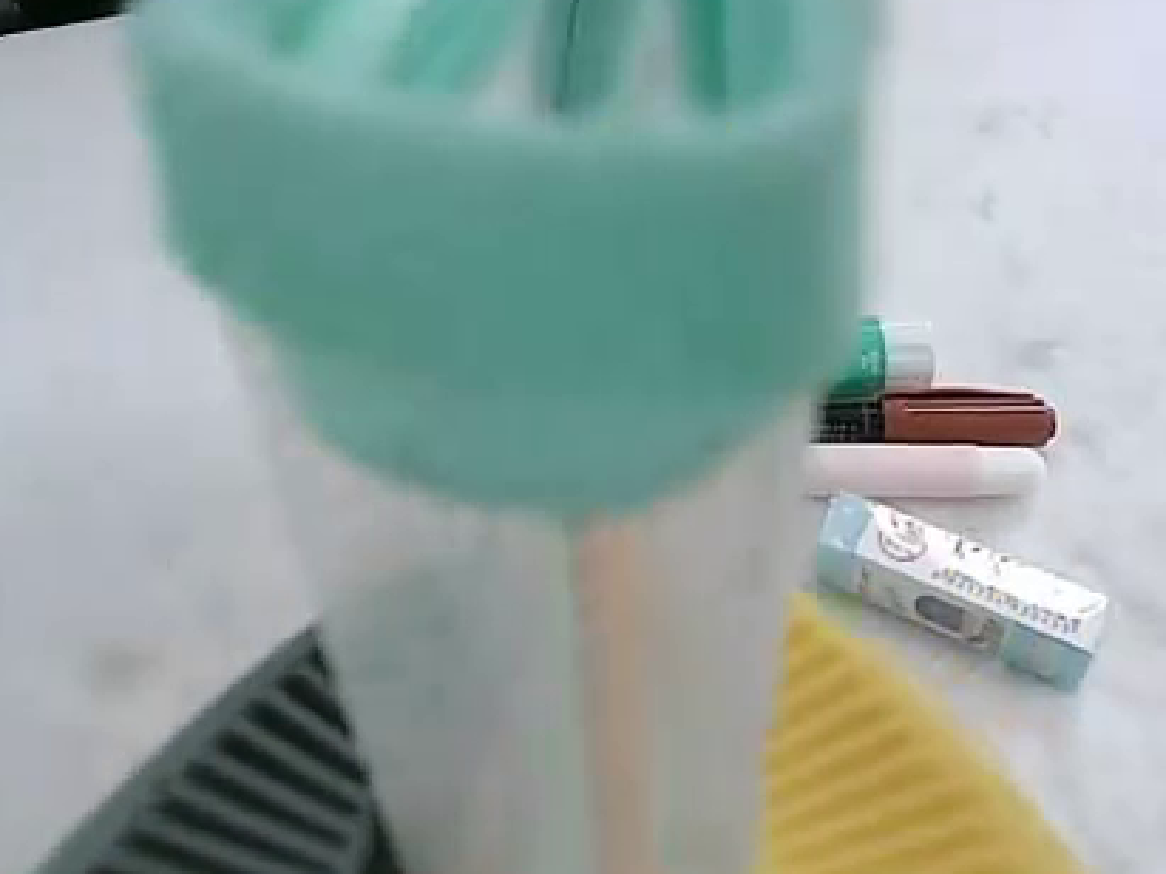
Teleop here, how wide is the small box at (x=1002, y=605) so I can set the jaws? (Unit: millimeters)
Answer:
~21 millimeters
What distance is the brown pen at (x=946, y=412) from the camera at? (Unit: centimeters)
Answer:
~31.2 centimeters
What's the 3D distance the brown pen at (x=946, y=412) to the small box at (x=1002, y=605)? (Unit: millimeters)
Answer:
~60 millimeters
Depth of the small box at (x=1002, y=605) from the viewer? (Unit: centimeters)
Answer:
~26.5 centimeters
